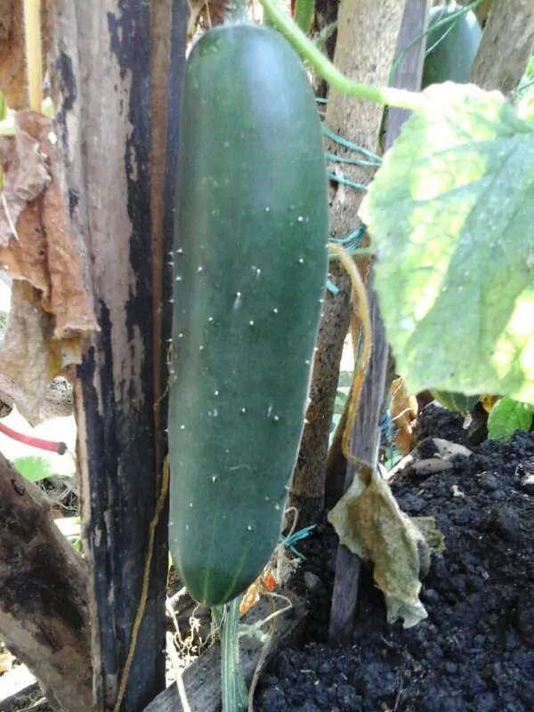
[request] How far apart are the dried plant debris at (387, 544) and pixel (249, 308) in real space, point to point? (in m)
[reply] 0.165
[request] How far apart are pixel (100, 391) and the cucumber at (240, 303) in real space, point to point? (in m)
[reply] 0.083
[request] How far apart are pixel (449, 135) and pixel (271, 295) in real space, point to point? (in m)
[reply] 0.087
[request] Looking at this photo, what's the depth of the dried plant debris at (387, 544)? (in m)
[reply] 0.471
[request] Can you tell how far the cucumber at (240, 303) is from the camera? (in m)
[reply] 0.364
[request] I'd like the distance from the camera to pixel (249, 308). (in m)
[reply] 0.365
